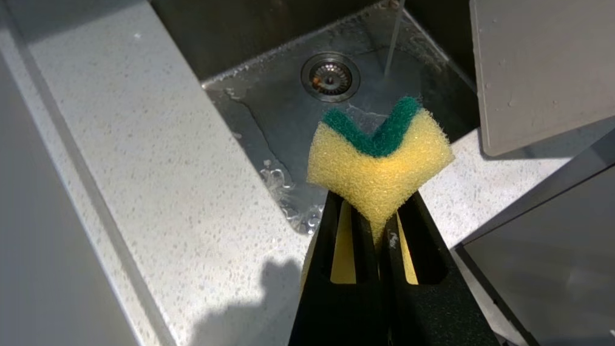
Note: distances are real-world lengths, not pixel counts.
Between pixel (x=229, y=158) and pixel (x=159, y=257), the distance is 130 mm.
Pixel (x=515, y=229) appears at a camera distance of 947 mm.
Depth comparison of pixel (x=141, y=255) and pixel (x=123, y=309): the farther is pixel (x=141, y=255).
Between pixel (x=155, y=125) and pixel (x=169, y=209), the distance is 106 mm.
